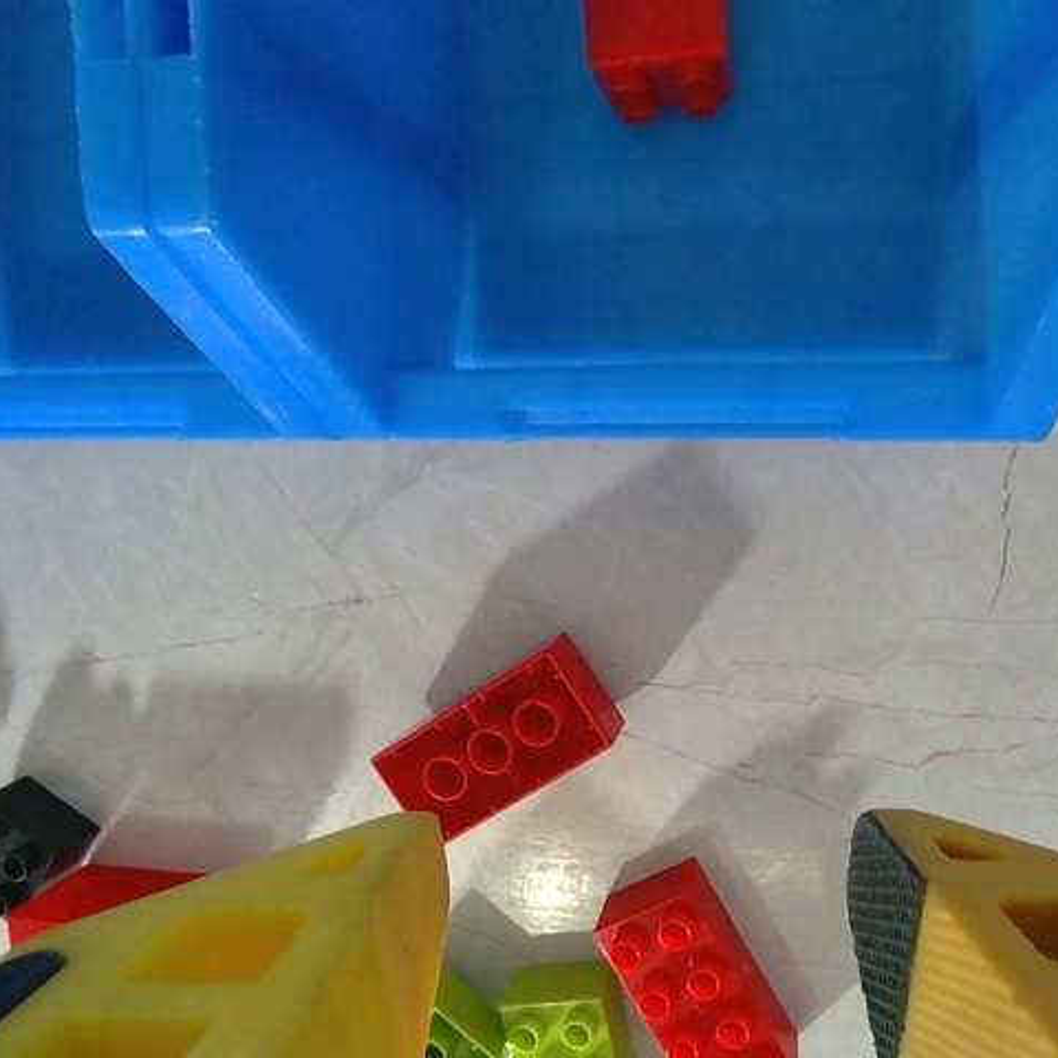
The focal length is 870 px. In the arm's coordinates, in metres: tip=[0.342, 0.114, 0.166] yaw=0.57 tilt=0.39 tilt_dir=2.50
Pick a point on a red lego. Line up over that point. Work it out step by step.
Red lego: pixel (657, 54)
Spot straight below the gripper: (724, 606)
Offset right in the picture ≈ -0.012 m
Offset up in the picture ≈ 0.133 m
Picture right, in the arm's axes = (cos(yaw), sin(yaw)) = (cos(0.57), sin(0.57)) = (0.842, 0.540)
Picture up, in the arm's axes = (-sin(yaw), cos(yaw)) = (-0.540, 0.842)
Move = offset right * picture right + offset up * picture up = -0.012 * (0.842, 0.540) + 0.133 * (-0.540, 0.842) = (-0.082, 0.106) m
Goal = tip + move = (0.342, 0.114) + (-0.082, 0.106) = (0.260, 0.220) m
Distance to move = sqrt((-0.082)^2 + 0.106^2) = 0.134 m
Lined up before the move (within 0.02 m)? 0.134 >= 0.02, so no
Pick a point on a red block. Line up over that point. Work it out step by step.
Red block: pixel (545, 717)
Spot straight below the gripper: (724, 606)
Offset right in the picture ≈ -0.048 m
Offset up in the picture ≈ -0.029 m
Picture right, in the arm's axes = (cos(yaw), sin(yaw)) = (cos(0.57), sin(0.57)) = (0.842, 0.540)
Picture up, in the arm's axes = (-sin(yaw), cos(yaw)) = (-0.540, 0.842)
Move = offset right * picture right + offset up * picture up = -0.048 * (0.842, 0.540) + (-0.029) * (-0.540, 0.842) = (-0.025, -0.050) m
Goal = tip + move = (0.342, 0.114) + (-0.025, -0.050) = (0.317, 0.064) m
Distance to move = sqrt((-0.025)^2 + (-0.050)^2) = 0.056 m
Lined up before the move (within 0.02 m)? 0.056 >= 0.02, so no
